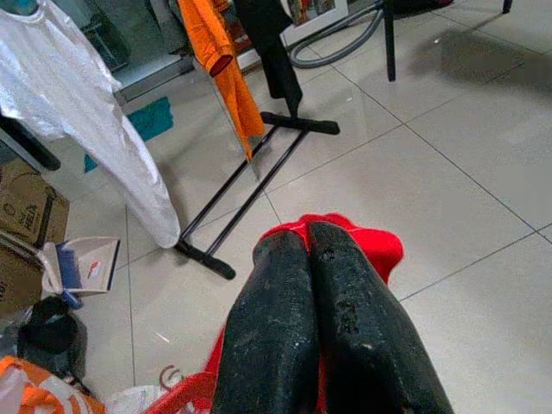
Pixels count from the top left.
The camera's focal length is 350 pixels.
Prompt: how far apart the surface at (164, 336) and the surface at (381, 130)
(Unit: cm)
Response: Around 89.5 centimeters.

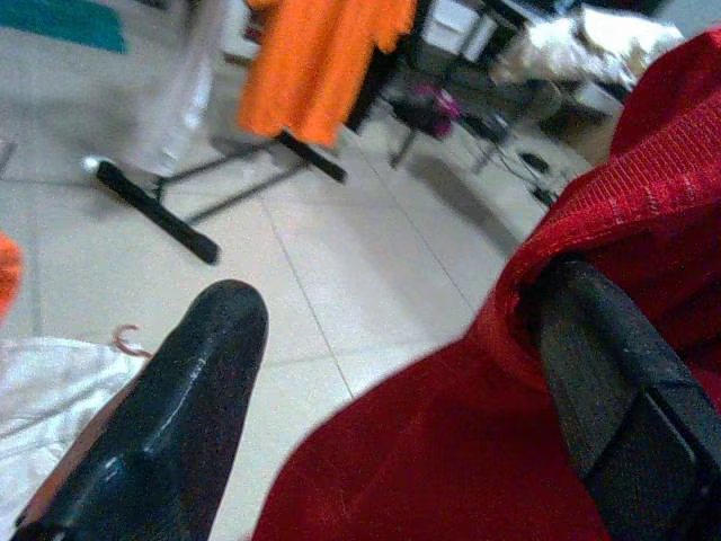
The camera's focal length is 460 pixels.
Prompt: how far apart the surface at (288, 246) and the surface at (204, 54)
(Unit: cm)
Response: Around 48.3 centimeters.

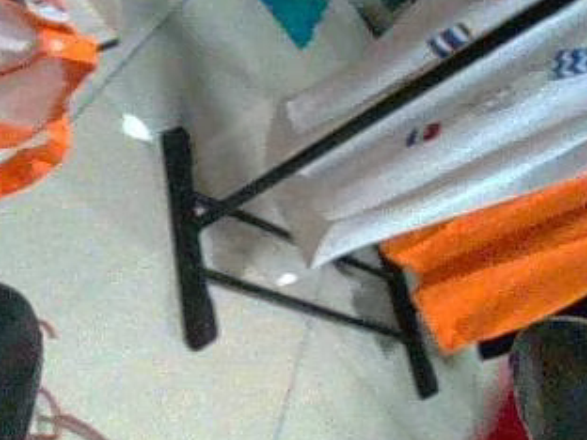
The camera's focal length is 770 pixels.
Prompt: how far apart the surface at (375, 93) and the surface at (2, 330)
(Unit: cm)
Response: Around 96.8 centimeters.

